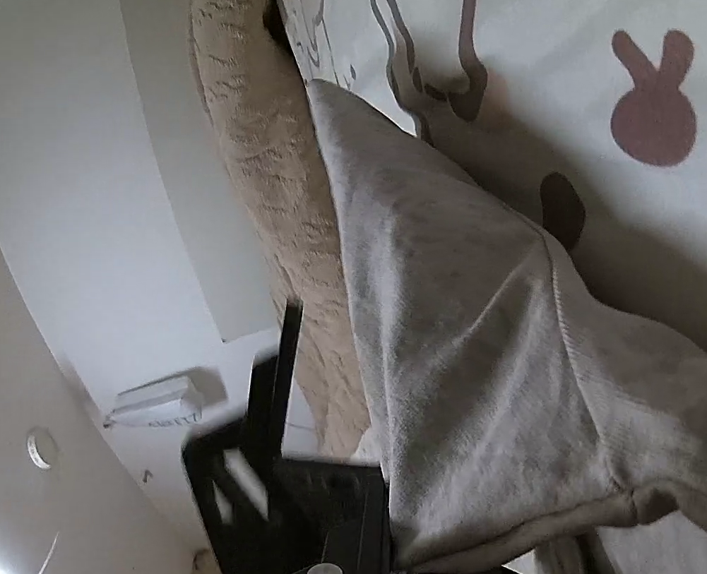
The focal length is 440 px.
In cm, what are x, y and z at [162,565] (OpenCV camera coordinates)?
(-75.3, 98.1, 126.9)

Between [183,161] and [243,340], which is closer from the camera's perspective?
[183,161]

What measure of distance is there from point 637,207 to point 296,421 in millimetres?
1371

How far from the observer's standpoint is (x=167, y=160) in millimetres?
1011

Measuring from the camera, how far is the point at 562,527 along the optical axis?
6.9 cm

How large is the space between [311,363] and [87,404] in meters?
0.81

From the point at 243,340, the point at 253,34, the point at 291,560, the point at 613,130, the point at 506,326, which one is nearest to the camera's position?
the point at 613,130

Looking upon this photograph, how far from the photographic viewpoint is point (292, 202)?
79.6 cm

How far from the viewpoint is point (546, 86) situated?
0.261 ft

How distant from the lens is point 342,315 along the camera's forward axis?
2.857ft

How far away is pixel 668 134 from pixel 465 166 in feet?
0.32

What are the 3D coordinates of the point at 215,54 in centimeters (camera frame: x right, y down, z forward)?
(-24.7, -42.1, 66.6)

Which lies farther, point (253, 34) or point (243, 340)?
point (243, 340)

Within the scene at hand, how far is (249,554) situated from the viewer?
14.1cm

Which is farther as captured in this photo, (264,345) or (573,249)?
(264,345)

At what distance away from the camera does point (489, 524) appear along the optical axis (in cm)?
7.3

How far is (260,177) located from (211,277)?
0.45 metres

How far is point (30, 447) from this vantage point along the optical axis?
927 millimetres

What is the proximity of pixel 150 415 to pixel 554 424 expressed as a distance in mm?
1307

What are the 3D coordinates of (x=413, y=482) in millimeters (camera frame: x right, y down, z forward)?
(13, 42, 87)

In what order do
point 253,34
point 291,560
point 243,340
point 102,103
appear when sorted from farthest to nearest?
1. point 243,340
2. point 102,103
3. point 253,34
4. point 291,560

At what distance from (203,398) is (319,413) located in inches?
15.16

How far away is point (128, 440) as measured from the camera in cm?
127.1
